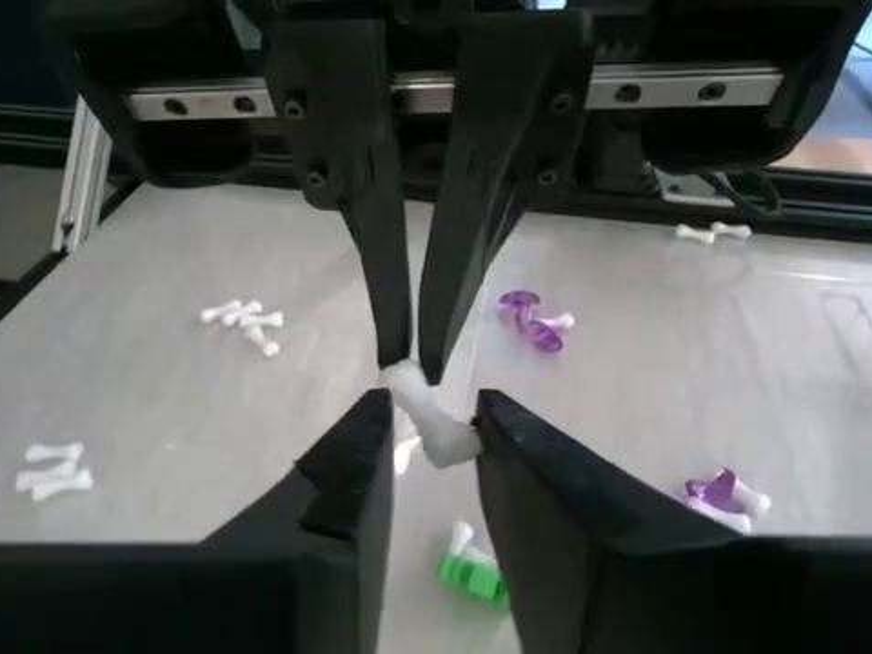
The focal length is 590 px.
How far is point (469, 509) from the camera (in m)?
0.254
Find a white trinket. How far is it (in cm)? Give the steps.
Position in the image: (402, 382)
Edges: (399, 362), (463, 462)
Size in pixels = sqrt((463 - 399)^2 + (462 - 362)^2) = 119 px
Physical size ≈ 2.2 cm
Distance from the camera = focal length * physical size / size in pixels = 590 * 2.2 / 119 = 10.9 cm
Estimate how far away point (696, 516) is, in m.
0.064
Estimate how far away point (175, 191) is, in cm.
46.8
